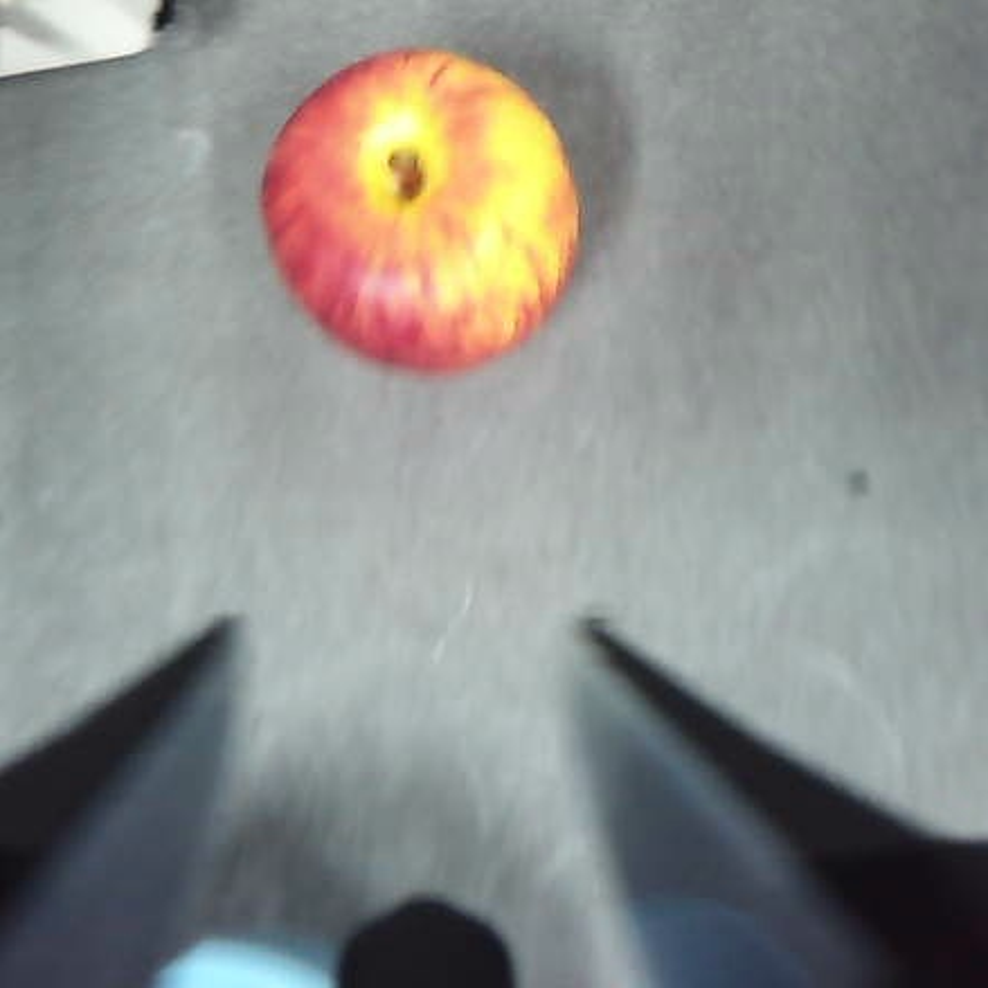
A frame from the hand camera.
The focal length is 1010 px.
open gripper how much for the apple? 70 mm.
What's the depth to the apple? 225 mm.
